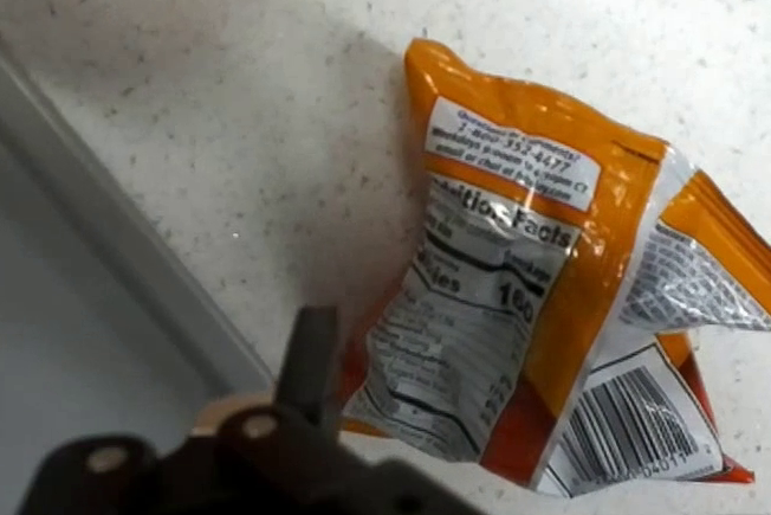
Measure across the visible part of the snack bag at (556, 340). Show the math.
Real size ≈ 9.0 cm
Endpoints: (511, 480), (626, 126)
Apparent size = sqrt((626 - 511)^2 + (480 - 126)^2) = 372 px
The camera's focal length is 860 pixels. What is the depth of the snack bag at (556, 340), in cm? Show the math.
Distance from the camera = focal length * real size / apparent size = 860 * 9.0 / 372 = 20.8 cm
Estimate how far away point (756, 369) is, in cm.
26.7
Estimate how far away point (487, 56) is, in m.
0.236
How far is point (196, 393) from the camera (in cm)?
24.8
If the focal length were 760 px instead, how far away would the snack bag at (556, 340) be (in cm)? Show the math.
Distance from the camera = focal length * real size / apparent size = 760 * 9.0 / 372 = 18.4 cm
